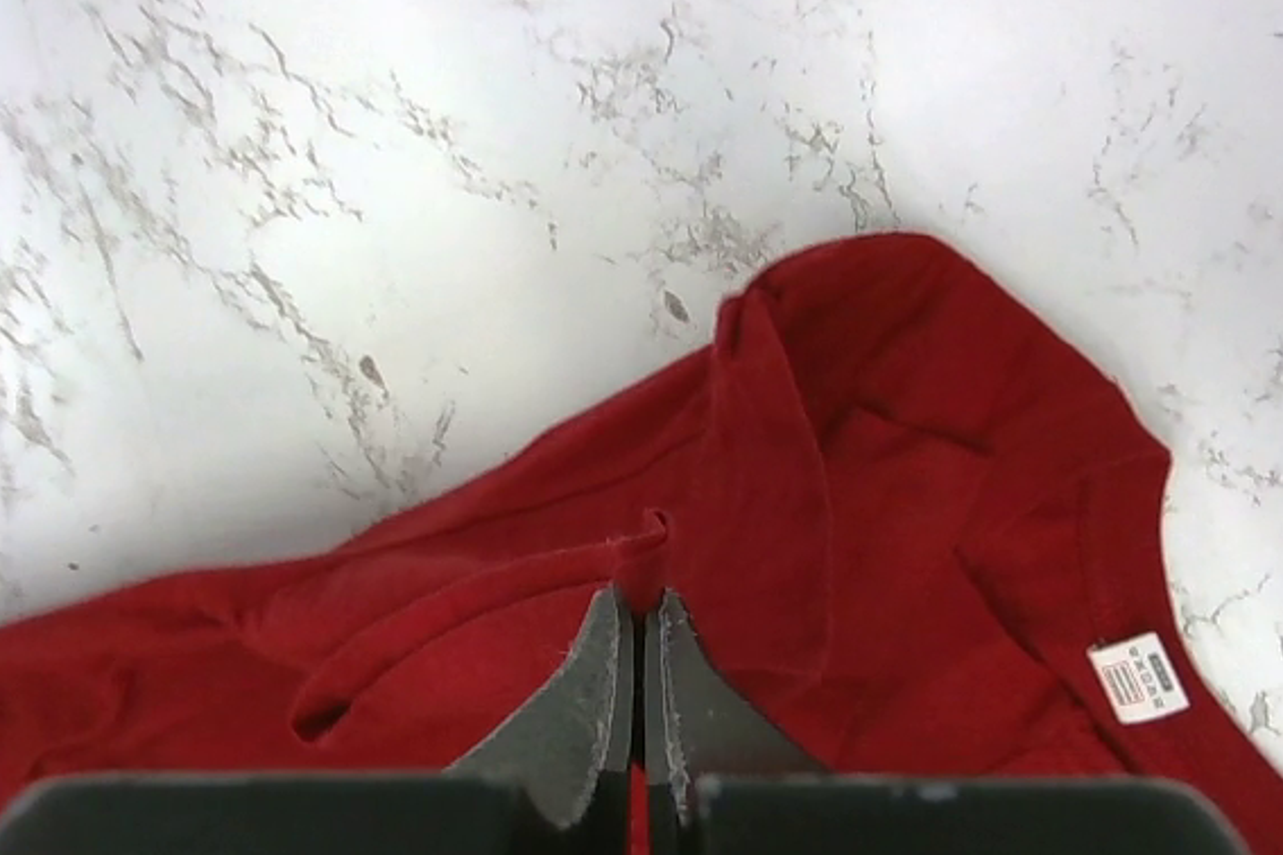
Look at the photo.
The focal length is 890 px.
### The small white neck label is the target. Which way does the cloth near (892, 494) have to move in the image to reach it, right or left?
right

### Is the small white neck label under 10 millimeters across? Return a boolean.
false

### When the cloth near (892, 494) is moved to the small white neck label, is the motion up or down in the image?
down

